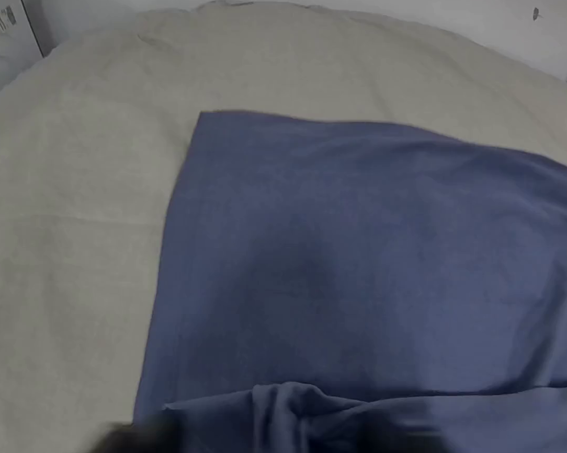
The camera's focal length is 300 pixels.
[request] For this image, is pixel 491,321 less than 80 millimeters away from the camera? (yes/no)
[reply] no
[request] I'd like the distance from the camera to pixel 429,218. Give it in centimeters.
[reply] approximately 18.3 centimeters
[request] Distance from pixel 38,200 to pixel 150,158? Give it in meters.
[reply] approximately 0.107 meters
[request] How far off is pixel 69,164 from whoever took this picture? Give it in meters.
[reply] approximately 0.223 meters
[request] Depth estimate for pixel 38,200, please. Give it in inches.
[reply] approximately 7.8 inches
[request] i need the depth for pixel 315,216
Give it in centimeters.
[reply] approximately 18.1 centimeters
